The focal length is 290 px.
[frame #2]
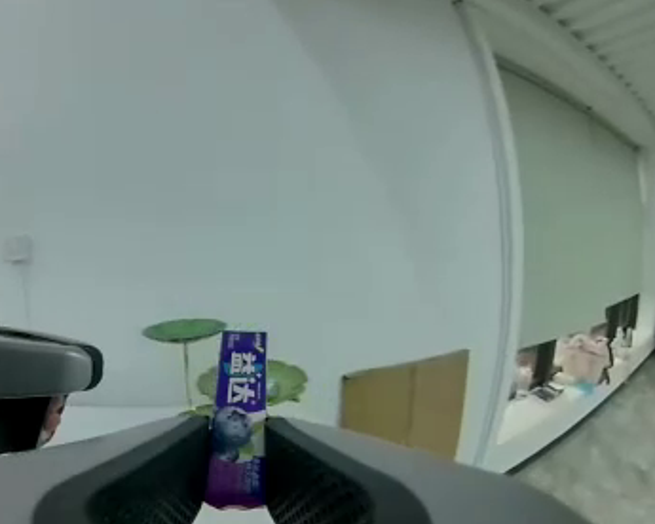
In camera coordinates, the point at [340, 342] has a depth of 100cm.
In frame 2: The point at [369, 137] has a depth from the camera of 104cm.
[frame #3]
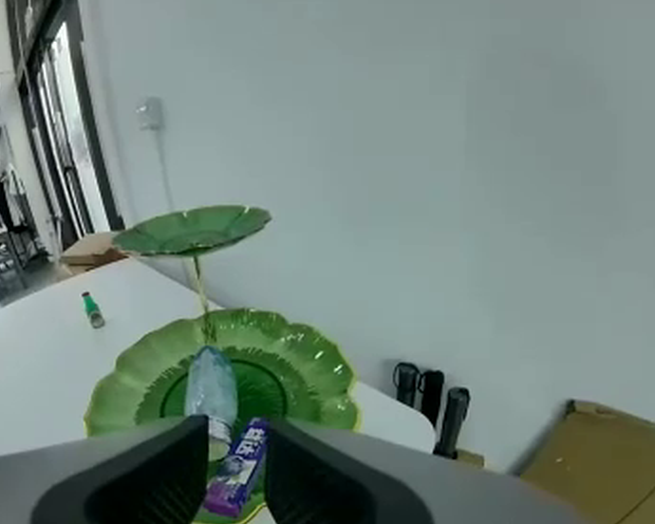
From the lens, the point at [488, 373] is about 52cm away.
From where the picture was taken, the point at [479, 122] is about 40cm away.
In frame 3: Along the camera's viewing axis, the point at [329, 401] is 21cm out.
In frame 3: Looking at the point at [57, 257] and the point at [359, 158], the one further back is the point at [57, 257].
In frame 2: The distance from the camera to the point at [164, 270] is 77cm.
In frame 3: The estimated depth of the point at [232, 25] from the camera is 49cm.
